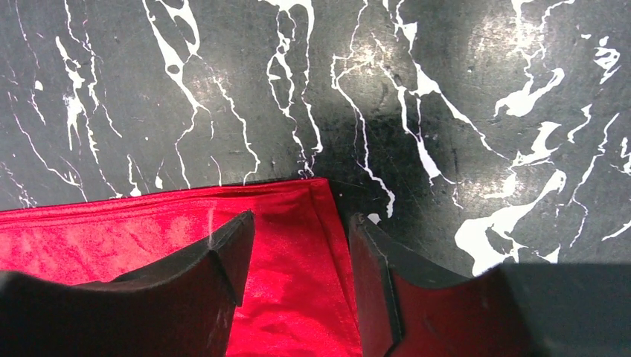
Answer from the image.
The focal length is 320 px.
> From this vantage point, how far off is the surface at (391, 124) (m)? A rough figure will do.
0.13 m.
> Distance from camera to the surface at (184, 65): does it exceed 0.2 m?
no
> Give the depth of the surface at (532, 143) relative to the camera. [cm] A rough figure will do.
Roughly 12 cm.
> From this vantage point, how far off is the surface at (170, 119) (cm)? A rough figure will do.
The surface at (170, 119) sits about 17 cm away.
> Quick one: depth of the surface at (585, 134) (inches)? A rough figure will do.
The camera is 4 in from the surface at (585, 134).
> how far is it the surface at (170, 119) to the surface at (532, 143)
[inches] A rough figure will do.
roughly 6 in
